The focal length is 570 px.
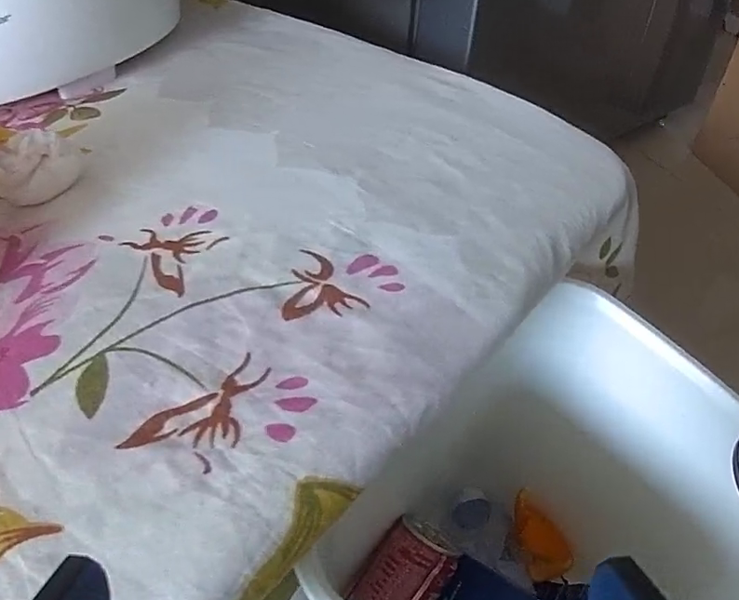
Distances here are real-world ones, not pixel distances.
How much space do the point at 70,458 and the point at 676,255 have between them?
808 mm

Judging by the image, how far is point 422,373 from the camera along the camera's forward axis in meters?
0.20

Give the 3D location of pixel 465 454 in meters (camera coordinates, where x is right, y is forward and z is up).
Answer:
(0.073, 0.415, -0.114)

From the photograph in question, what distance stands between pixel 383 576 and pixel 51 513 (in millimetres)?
238

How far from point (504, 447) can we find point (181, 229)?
28.9 centimetres

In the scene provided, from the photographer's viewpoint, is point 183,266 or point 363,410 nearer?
point 363,410

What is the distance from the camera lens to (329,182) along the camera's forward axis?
0.882 feet

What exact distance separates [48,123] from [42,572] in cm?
28.6

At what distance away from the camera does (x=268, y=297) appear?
0.22 meters

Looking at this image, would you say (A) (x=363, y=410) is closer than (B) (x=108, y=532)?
No

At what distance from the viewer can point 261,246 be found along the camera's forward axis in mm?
236

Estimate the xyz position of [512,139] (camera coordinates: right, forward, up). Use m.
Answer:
(0.081, 0.312, 0.094)

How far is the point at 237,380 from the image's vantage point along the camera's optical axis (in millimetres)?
189

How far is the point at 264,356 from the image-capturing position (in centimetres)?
19.7

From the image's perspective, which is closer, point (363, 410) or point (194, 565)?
point (194, 565)

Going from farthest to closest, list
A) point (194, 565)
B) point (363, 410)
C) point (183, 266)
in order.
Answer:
point (183, 266), point (363, 410), point (194, 565)

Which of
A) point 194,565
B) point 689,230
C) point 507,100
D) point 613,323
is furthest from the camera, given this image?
point 689,230

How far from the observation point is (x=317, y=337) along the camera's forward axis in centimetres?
20.4

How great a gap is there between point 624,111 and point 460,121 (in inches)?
25.53

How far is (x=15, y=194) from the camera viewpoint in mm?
246

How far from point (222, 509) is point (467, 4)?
0.46 meters

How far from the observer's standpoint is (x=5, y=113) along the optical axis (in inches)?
12.86

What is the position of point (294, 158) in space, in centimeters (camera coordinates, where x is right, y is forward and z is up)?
(-3.7, 28.2, 7.2)
